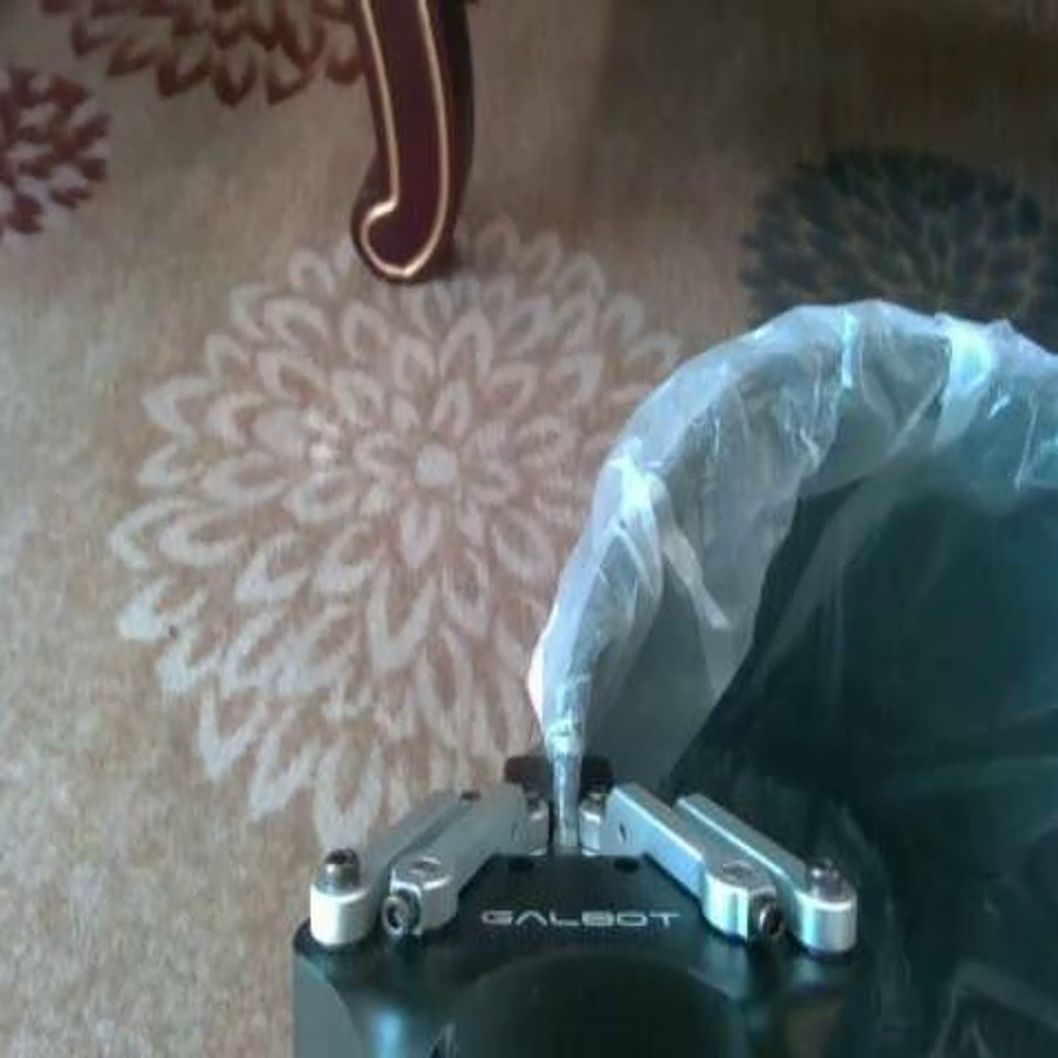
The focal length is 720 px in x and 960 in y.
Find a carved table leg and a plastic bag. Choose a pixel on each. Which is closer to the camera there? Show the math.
Carved table leg: pixel (413, 155), depth ≈ 53.9 cm
Plastic bag: pixel (732, 508), depth ≈ 21.4 cm
Depths: 21.4 < 53.9
Answer: plastic bag
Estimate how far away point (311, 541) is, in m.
0.506
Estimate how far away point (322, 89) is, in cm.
73.3
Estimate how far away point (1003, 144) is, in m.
0.740
